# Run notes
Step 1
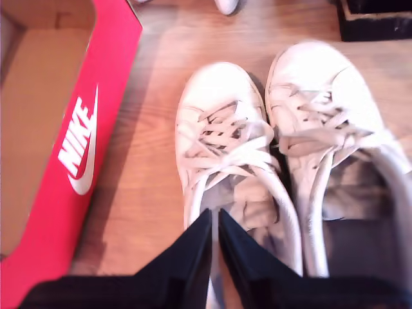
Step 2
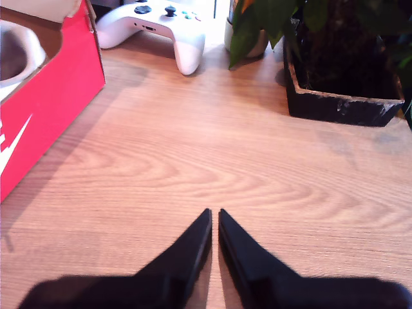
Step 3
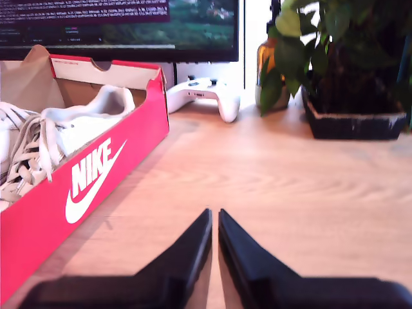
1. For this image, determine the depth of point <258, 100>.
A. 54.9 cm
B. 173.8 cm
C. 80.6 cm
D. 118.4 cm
A
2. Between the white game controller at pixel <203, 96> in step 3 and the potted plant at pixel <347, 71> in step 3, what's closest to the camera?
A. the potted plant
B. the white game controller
A
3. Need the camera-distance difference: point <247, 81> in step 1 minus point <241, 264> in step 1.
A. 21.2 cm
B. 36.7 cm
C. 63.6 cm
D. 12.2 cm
A
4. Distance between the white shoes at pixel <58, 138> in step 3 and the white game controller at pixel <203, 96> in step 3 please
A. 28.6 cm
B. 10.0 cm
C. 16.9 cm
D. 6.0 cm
A
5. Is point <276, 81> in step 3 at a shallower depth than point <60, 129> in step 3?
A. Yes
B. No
B
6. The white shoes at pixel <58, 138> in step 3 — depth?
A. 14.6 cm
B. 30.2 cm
B
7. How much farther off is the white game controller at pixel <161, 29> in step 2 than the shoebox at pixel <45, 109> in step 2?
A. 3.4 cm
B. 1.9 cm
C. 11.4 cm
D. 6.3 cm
C
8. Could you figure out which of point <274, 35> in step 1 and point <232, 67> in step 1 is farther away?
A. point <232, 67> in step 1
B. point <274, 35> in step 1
B
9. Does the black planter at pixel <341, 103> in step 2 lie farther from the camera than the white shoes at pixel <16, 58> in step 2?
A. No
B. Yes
B
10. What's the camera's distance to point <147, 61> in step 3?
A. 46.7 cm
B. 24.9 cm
A
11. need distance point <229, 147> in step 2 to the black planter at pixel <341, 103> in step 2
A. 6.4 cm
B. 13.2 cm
B
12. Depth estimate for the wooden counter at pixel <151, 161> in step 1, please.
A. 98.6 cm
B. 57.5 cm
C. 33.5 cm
C
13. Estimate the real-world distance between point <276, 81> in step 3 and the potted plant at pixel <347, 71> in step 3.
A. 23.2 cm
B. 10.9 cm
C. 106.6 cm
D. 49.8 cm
B
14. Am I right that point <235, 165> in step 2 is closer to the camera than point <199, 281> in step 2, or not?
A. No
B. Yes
A
